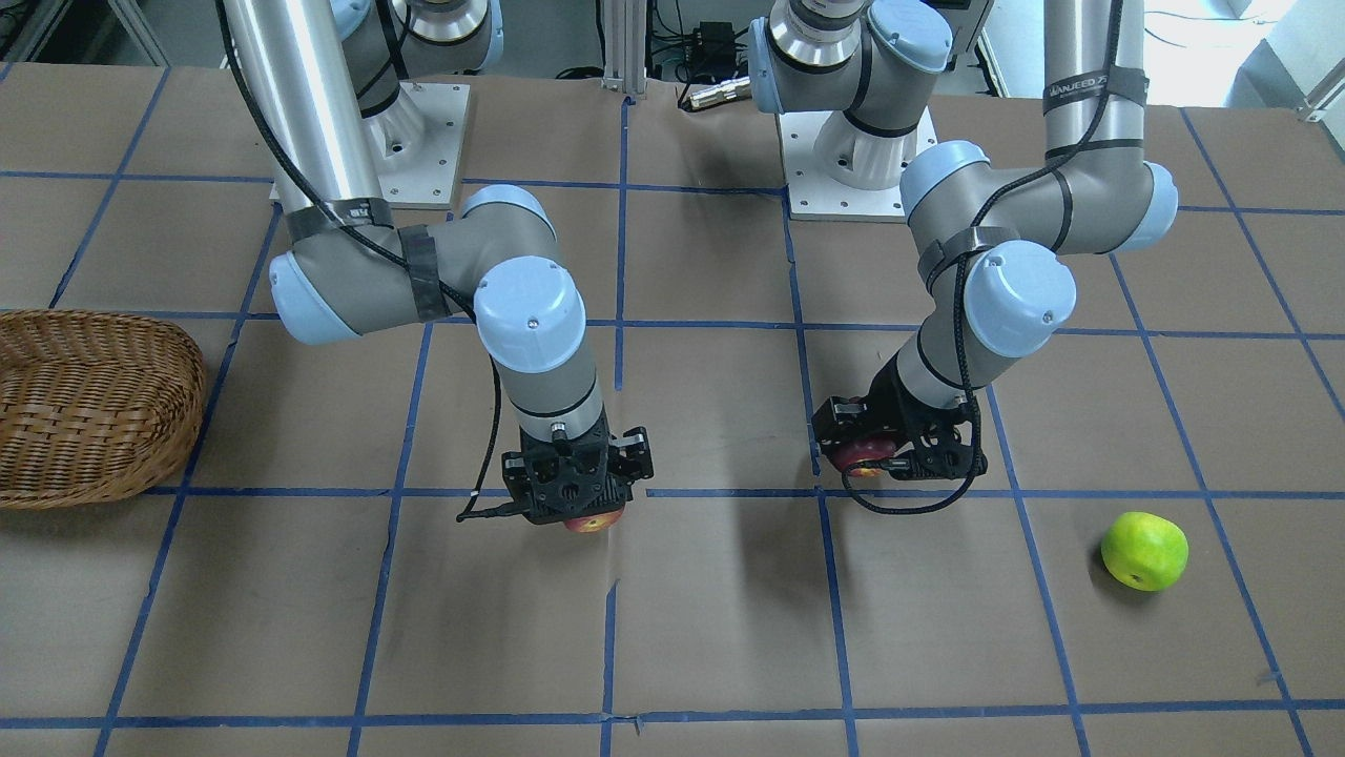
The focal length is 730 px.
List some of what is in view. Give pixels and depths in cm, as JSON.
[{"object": "aluminium frame post", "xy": [625, 21], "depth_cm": 109.0}, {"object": "green apple", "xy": [1145, 551], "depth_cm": 77.4}]
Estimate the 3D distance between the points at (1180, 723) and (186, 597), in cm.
104.2
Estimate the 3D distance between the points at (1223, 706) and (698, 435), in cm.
62.6
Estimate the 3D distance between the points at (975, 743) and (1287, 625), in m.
0.395
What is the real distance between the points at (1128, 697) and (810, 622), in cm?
33.7
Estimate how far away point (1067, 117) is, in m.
0.612
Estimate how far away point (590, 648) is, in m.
0.767
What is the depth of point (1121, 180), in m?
0.597
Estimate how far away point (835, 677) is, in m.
0.765
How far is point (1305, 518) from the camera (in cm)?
87.4
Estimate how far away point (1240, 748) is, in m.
0.749
